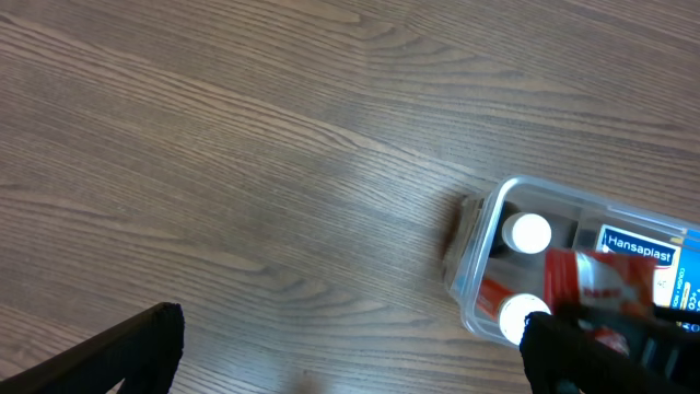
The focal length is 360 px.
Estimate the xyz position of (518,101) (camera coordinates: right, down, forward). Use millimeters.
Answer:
(181, -104, 381)

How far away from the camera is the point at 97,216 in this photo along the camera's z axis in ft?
1.184

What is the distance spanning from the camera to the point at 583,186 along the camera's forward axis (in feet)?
1.250

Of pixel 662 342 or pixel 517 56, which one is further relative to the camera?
pixel 517 56

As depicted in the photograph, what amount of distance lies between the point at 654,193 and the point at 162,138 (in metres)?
0.529

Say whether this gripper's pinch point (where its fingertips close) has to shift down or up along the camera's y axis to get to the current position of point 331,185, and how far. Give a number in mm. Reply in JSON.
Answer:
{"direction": "up", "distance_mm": 47}

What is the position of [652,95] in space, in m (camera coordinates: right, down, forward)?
(0.331, -0.112, 0.387)

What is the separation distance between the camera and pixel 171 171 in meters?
0.365

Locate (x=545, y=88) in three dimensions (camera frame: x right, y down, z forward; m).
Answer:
(0.210, -0.119, 0.382)

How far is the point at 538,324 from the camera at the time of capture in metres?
0.088

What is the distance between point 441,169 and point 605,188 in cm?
18.2

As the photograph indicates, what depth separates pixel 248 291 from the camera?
364mm

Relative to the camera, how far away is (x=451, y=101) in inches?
14.87

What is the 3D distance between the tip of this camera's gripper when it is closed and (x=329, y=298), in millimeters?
281

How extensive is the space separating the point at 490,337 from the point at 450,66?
0.272m

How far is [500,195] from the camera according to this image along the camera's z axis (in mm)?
270

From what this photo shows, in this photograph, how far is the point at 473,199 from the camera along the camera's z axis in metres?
0.368

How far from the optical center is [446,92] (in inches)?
14.87

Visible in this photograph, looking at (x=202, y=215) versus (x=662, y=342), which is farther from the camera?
(x=202, y=215)

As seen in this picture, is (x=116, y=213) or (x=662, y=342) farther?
(x=116, y=213)

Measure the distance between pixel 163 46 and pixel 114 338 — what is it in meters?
0.381

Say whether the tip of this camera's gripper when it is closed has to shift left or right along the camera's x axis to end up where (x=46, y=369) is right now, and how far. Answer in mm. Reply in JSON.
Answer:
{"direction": "left", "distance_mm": 50}

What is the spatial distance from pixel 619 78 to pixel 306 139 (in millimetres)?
348

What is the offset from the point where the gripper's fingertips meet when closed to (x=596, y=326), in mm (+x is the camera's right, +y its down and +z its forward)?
(150, 45, 118)

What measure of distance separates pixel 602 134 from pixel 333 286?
1.094ft
